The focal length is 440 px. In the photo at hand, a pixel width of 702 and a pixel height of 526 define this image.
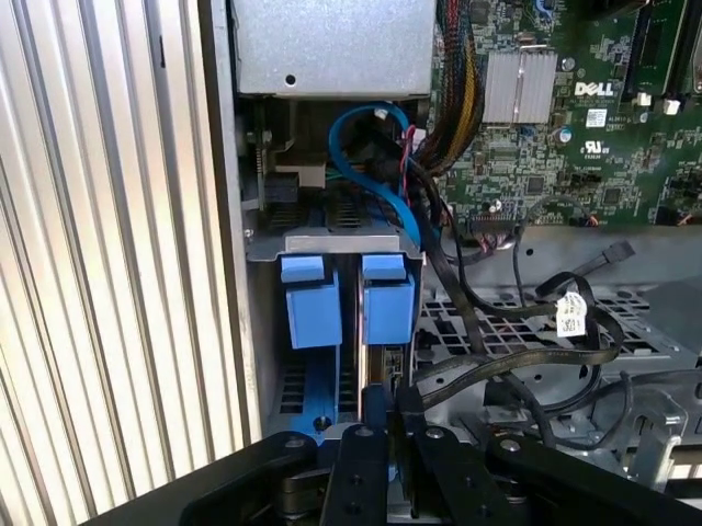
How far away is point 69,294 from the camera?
33.8 cm

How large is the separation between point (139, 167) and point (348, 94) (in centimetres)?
22.5

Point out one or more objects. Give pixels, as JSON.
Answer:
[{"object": "blue cable", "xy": [368, 185]}]

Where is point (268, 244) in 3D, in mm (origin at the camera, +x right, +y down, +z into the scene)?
(-34, -9, 175)

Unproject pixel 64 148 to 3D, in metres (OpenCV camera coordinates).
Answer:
(-0.201, -0.083, 0.299)

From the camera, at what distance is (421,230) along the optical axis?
21.7cm

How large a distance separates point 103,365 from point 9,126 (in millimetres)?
195

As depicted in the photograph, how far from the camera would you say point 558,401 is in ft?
0.866

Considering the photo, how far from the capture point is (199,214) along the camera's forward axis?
0.322 meters

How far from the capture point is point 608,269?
0.338m

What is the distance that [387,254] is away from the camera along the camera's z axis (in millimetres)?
172

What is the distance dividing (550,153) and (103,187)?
31.6cm

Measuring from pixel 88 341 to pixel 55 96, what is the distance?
0.188 metres

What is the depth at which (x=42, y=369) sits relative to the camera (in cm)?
35.8

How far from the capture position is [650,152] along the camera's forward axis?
29.7cm

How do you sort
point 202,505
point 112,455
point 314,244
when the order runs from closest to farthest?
point 202,505 < point 314,244 < point 112,455

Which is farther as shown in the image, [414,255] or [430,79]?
[414,255]

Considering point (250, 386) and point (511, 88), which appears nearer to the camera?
point (250, 386)
